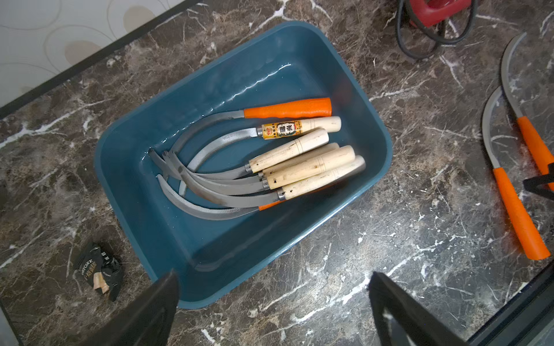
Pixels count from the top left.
How far does the camera sit from the small black wrapper located at x=99, y=269?
=> About 27.7 centimetres.
Depth of the dark teal storage box located at x=239, y=89 from the viewer?
=> About 32.3 centimetres.
Please tell me the depth of the spot at x=399, y=132 as seen from the camera.
=> About 34.1 centimetres.
i need the depth for the spot at x=129, y=72
=> About 33.3 centimetres.
I'm checking: the spot at x=469, y=315 further than 60 centimetres from the camera?
=> No.
